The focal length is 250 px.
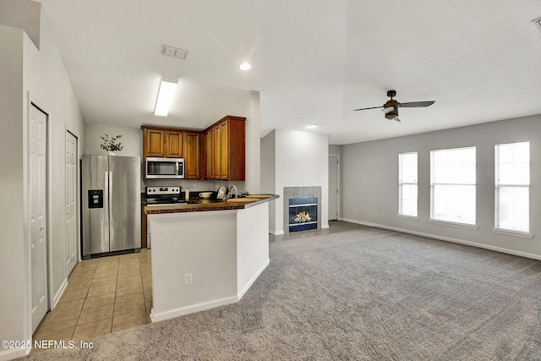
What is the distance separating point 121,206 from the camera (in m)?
4.50

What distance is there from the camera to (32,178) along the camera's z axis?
198 centimetres

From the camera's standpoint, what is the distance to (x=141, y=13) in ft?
5.97

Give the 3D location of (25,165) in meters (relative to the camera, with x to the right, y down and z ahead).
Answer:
(-1.80, -0.11, 1.84)

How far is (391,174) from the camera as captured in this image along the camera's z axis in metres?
6.85

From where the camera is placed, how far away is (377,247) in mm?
4969

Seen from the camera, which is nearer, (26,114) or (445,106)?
(26,114)

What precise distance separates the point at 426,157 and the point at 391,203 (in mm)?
1502

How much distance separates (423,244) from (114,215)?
6.08 metres

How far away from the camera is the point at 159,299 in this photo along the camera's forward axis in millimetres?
2350

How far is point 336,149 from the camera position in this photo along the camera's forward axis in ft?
27.5

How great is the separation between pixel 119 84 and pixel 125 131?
261 centimetres

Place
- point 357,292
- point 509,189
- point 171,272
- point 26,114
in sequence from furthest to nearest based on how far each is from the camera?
point 509,189
point 357,292
point 171,272
point 26,114

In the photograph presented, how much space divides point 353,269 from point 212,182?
3.87m

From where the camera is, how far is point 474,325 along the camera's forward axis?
2.32 metres

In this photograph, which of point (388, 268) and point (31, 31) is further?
point (388, 268)

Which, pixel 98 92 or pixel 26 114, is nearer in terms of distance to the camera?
pixel 26 114

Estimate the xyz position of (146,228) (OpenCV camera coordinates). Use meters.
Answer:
(-2.43, 0.95, 4.89)

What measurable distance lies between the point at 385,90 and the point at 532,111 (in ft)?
9.66

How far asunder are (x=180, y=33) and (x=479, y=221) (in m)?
6.17

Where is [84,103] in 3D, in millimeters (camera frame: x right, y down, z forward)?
(-2877, -1187, 3848)

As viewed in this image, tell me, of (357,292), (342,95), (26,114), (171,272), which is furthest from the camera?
(342,95)

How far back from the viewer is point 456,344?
2039 mm
